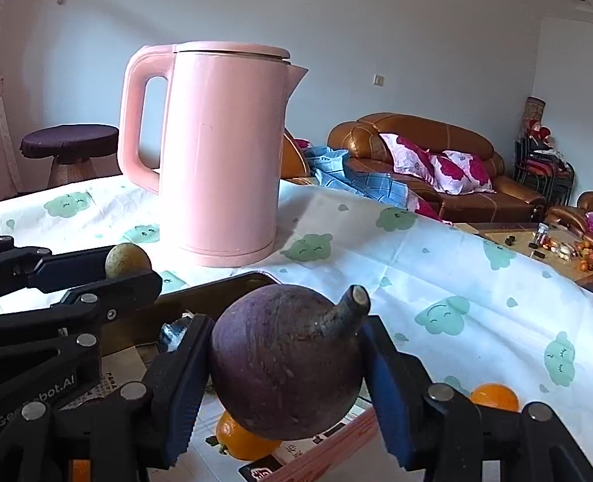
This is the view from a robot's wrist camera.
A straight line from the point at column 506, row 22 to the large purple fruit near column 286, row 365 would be 4.53 m long.
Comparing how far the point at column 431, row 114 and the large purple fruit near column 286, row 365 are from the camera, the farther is the point at column 431, row 114.
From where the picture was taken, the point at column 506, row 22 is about 2.93 m away.
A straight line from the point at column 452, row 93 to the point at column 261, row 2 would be 2.06 m long.
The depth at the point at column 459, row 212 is 2.25 m.
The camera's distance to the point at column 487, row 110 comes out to 3.31 m.
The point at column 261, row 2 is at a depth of 2.06 m.
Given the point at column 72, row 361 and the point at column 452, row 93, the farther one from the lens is the point at column 452, row 93.
